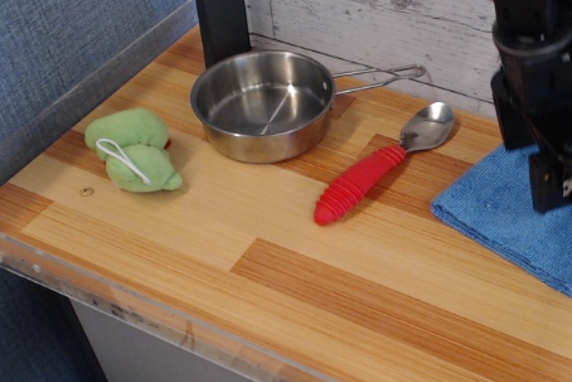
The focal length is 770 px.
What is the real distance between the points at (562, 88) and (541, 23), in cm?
4.7
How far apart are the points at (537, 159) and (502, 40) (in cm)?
6.6
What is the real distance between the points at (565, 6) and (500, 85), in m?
0.087
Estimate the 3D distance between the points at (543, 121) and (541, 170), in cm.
2.5
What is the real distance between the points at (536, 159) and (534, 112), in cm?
2.4
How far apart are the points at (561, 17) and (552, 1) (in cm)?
1.9
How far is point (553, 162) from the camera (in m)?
0.396
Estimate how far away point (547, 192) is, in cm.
41.2
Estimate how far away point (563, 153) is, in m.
0.380
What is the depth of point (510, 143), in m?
0.474
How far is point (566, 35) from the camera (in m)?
0.367
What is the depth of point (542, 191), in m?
0.413
